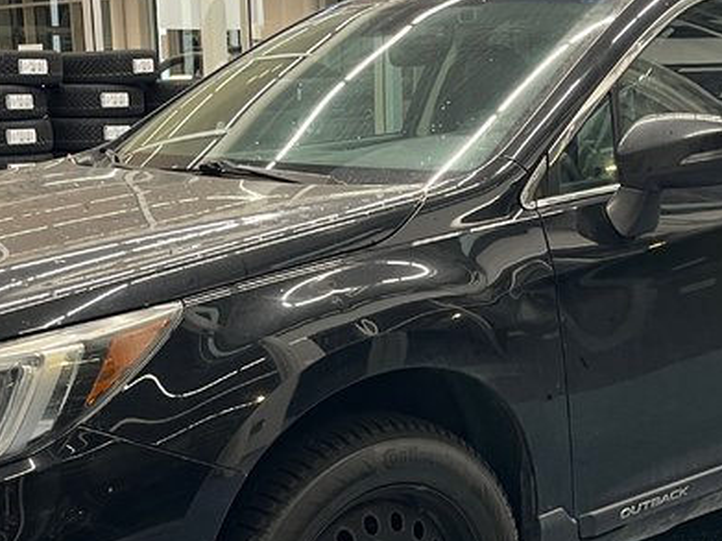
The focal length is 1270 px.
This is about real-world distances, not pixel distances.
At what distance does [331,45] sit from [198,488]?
158 cm

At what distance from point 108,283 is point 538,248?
82cm

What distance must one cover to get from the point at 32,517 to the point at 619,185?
1.29 metres

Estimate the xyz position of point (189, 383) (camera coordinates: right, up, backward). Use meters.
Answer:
(-0.26, -0.17, -1.91)

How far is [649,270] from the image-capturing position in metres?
2.50

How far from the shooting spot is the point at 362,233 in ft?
7.18

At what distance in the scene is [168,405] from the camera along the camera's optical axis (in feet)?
6.18

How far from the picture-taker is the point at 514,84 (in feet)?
8.52

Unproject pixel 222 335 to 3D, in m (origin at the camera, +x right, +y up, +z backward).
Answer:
(-0.21, -0.10, -1.96)

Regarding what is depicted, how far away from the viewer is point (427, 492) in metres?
2.20

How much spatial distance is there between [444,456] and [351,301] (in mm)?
326

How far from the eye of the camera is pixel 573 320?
238cm

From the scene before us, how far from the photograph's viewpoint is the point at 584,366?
241 cm

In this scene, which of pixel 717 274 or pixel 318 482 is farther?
pixel 717 274

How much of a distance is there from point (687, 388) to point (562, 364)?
0.38m

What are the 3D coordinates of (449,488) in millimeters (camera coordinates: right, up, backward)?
(156, -382, -2204)

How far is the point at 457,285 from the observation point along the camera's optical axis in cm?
223

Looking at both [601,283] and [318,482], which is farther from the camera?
[601,283]

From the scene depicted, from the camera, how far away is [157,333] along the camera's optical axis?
1.91 meters

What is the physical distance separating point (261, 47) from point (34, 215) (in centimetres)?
125

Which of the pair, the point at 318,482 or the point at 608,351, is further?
the point at 608,351
